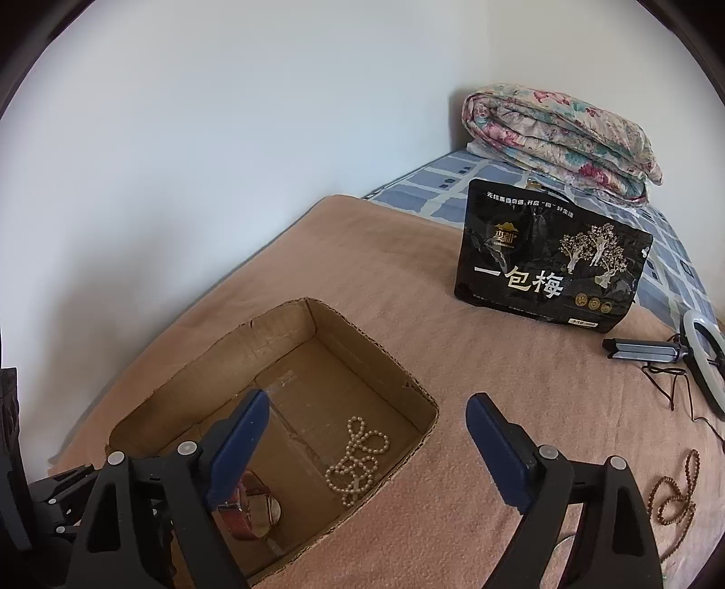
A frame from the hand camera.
Question: Estimate the camera's range to the folded floral quilt @ (557, 135). Give it in mm. Use a full sentence.
Answer: Looking through the camera, the folded floral quilt @ (557, 135) is about 597 mm away.

Question: Estimate the camera's range to the open cardboard box @ (362, 344). Give it in mm. Use a full sentence.
Answer: Looking through the camera, the open cardboard box @ (362, 344) is about 224 mm away.

Question: Estimate the camera's range to the black snack bag @ (548, 263). Give it in mm. Use a full sentence.
Answer: Looking through the camera, the black snack bag @ (548, 263) is about 255 mm away.

Question: Estimate the camera's range to pixel (325, 126). Give it in mm. Use a full sentence.
Answer: Looking through the camera, pixel (325, 126) is about 419 mm away.

Question: Estimate the camera's range to pixel (318, 327). Give it in mm. Use a full sentence.
Answer: Looking through the camera, pixel (318, 327) is about 281 mm away.

Question: Estimate the camera's range to pixel (209, 443). Give it in mm. Use a full sentence.
Answer: Looking through the camera, pixel (209, 443) is about 73 mm away.

Question: how far away is pixel (237, 439) from the camera in this shot
Give it in mm. Use a full sentence.
Answer: Along the camera's viewing axis, pixel (237, 439) is 81 mm out.

